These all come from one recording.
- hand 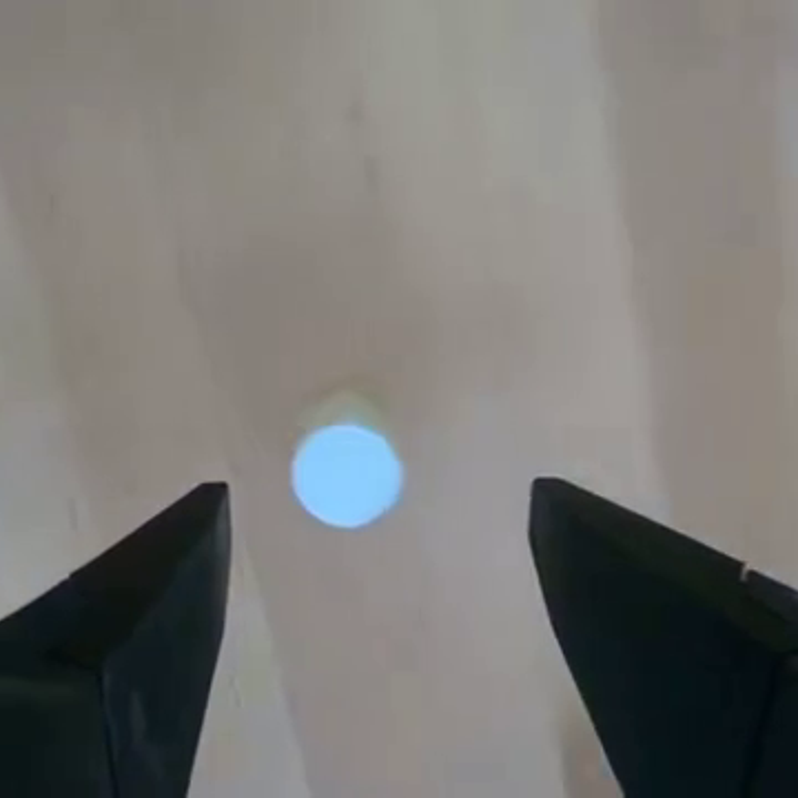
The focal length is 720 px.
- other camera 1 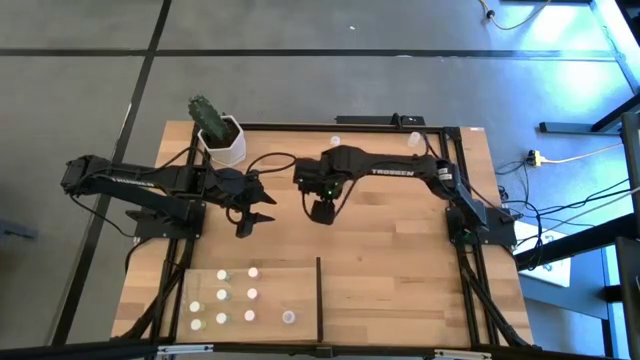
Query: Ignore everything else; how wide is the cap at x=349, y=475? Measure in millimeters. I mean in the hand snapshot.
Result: About 27mm.
